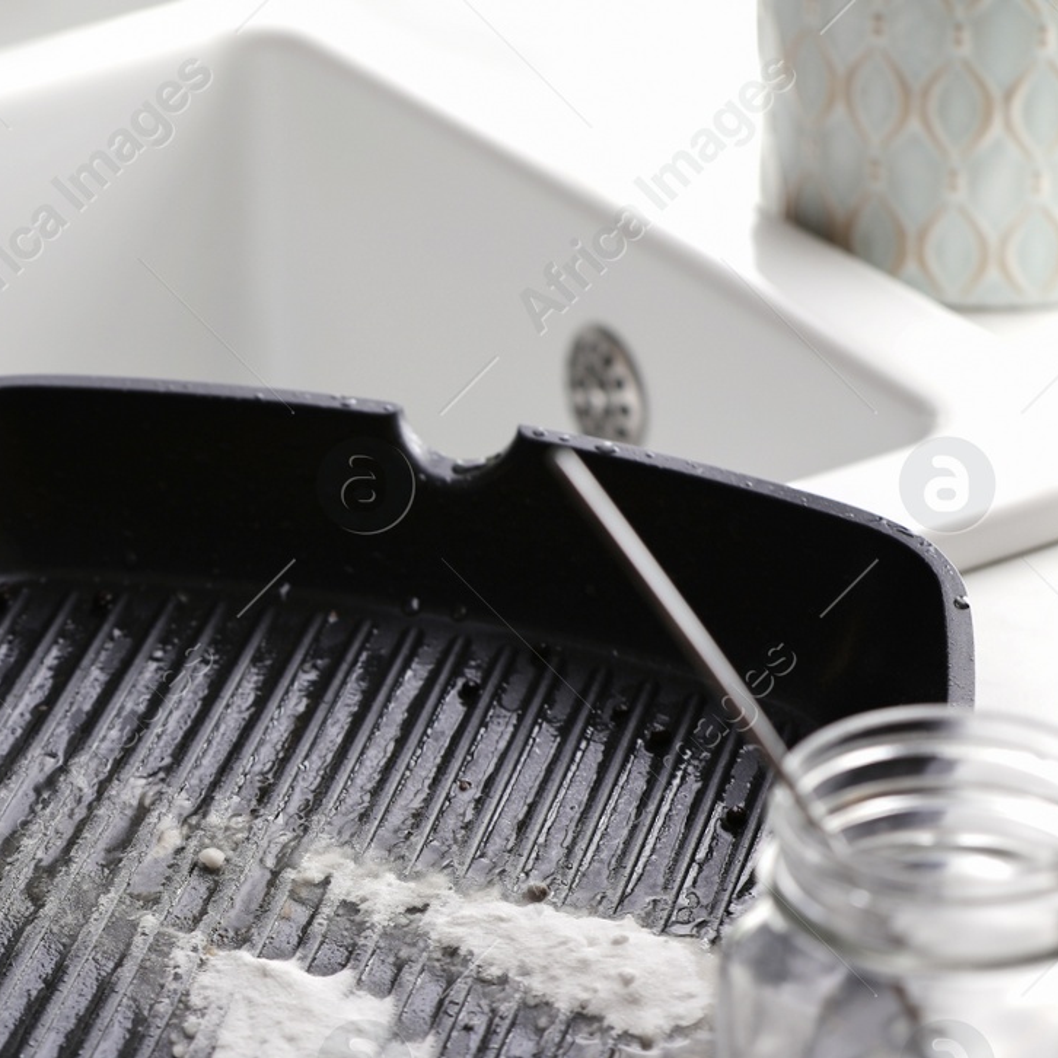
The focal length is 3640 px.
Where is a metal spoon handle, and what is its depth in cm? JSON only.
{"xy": [684, 625], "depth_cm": 65.7}
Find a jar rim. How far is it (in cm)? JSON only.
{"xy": [952, 738], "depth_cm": 62.8}
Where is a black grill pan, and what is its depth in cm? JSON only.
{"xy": [271, 684], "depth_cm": 87.4}
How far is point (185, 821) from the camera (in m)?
0.824
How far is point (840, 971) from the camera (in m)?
0.610
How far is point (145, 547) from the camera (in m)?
0.921
